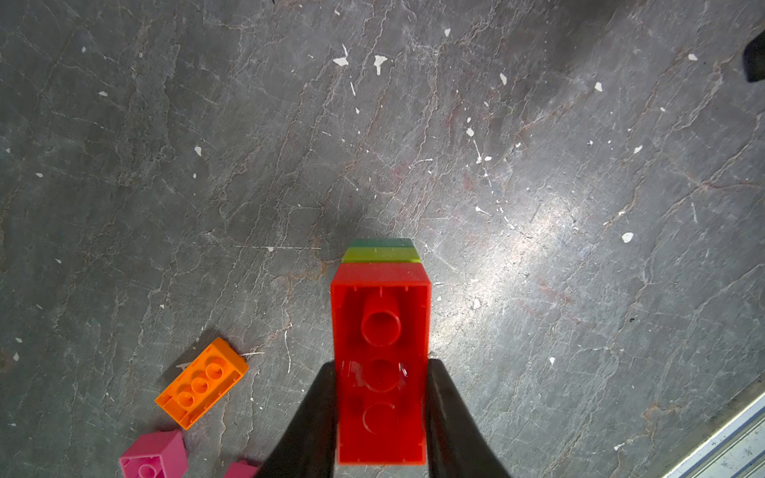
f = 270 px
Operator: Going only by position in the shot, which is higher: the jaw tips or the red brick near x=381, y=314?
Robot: the red brick near x=381, y=314
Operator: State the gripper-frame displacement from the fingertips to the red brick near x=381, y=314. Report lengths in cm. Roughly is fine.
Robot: 0 left, 3 up, 0 back
